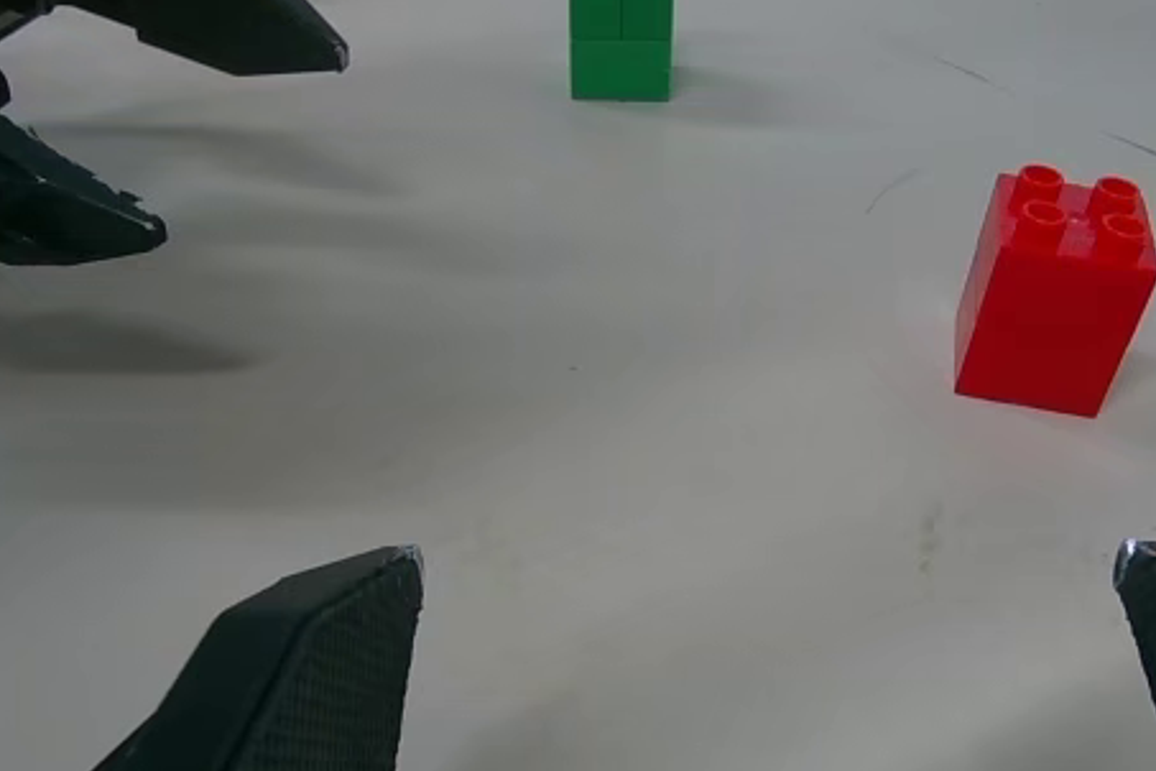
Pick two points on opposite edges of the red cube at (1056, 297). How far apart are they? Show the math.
True span ≈ 4.6 cm
Edges: (1025, 404), (1090, 186)
Span in the image = √((1090 - 1025)² + (404 - 186)²) = 227 px
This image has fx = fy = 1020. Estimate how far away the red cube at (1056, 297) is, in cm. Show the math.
Depth = focal length × true span / span in the image = 1020 × 4.6 / 227 = 20.7 cm
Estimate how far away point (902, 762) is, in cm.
14.0
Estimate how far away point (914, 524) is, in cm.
18.1
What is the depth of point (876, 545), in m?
0.176
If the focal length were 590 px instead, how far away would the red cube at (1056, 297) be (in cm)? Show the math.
Depth = focal length × true span / span in the image = 590 × 4.6 / 227 = 12.0 cm
